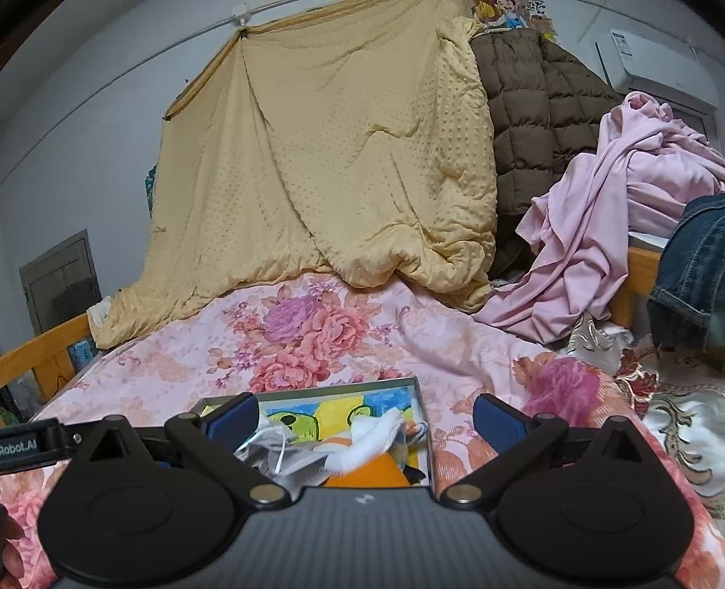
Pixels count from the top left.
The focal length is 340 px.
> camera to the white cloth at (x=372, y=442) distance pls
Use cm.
27.5
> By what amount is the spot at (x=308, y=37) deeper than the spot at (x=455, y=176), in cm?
24.9
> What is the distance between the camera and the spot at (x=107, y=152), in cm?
110.8
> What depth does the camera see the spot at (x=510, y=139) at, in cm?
57.7
